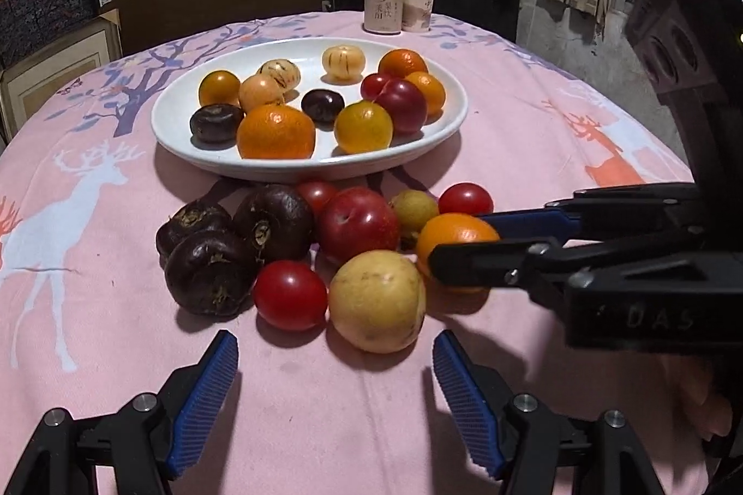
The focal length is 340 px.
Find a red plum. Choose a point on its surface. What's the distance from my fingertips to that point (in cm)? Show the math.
Where the fingertips would meet: at (334, 338), depth ≈ 13.1 cm
Red plum: at (357, 223), depth ≈ 14.2 cm
Ahead = object depth − fingertip depth = 14.2 − 13.1 = 1.1 cm
Right of the fingertips ≈ 1.0 cm
Down from the fingertips ≈ -4.6 cm
Straight-line distance = √(ahead² + right² + down²) = √(1.1² + 1.0² + (-4.6)²) = 4.8 cm
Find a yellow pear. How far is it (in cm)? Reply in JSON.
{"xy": [376, 301], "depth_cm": 11.3}
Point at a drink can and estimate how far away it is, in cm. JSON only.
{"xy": [382, 8], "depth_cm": 44.1}
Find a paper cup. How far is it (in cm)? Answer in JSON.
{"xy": [417, 8], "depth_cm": 46.0}
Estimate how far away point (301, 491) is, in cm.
9.9
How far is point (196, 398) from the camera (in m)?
0.079
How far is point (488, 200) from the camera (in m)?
0.165
